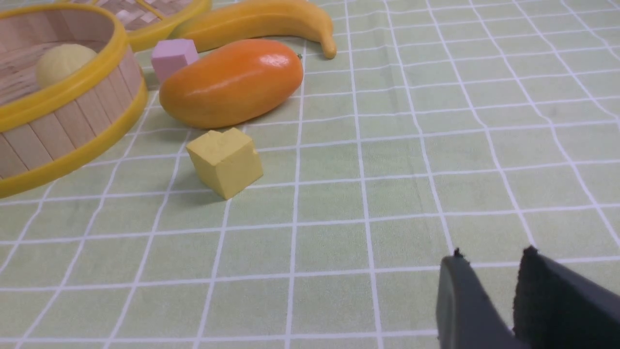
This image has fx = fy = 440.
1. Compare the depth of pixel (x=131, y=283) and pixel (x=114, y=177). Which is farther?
pixel (x=114, y=177)
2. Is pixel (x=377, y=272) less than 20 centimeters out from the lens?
no
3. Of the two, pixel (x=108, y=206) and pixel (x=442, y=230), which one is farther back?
pixel (x=108, y=206)
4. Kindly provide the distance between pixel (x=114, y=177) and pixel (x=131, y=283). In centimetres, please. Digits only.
11
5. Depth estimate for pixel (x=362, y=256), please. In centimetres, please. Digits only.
27
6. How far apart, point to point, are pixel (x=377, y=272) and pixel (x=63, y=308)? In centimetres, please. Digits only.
19
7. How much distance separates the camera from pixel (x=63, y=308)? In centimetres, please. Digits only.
27
